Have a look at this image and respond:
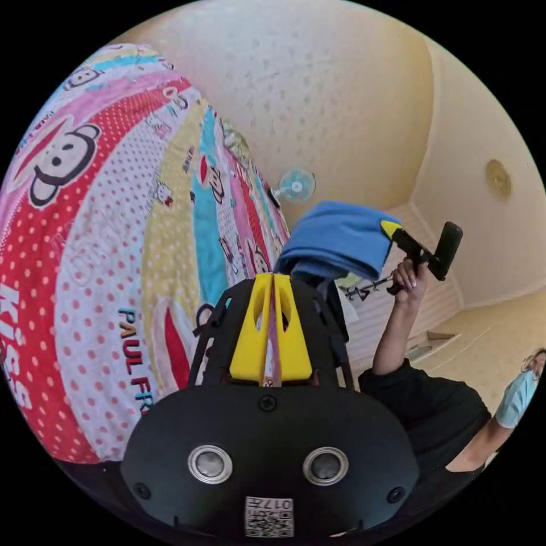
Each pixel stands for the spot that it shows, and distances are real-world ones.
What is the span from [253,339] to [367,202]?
2576mm

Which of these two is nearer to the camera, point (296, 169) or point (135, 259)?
point (135, 259)

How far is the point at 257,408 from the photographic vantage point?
0.146 feet

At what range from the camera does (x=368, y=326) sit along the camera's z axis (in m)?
2.10

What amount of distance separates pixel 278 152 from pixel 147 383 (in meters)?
1.63

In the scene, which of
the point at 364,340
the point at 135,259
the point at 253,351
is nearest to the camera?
the point at 253,351

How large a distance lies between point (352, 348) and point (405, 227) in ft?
6.95

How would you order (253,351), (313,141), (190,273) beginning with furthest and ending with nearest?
1. (313,141)
2. (190,273)
3. (253,351)

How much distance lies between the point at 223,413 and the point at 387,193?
274.2 centimetres

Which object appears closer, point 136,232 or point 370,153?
point 136,232

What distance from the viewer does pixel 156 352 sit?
5.61 inches

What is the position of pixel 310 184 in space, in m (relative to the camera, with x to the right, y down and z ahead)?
(0.300, -0.834, 1.252)

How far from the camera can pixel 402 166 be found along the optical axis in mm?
1352

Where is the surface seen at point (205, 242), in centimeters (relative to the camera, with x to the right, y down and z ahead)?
(-15.2, -7.9, 32.0)

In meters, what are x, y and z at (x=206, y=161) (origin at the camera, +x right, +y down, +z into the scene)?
(-0.234, -0.396, 0.421)

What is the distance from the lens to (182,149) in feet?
1.01

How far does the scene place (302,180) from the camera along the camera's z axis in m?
1.23

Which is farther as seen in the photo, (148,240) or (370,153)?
(370,153)

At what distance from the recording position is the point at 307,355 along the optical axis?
0.07 m

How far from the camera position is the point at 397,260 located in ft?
6.69

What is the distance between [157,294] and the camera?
0.17 metres

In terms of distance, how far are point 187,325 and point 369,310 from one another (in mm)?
2472

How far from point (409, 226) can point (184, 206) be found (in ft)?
9.94
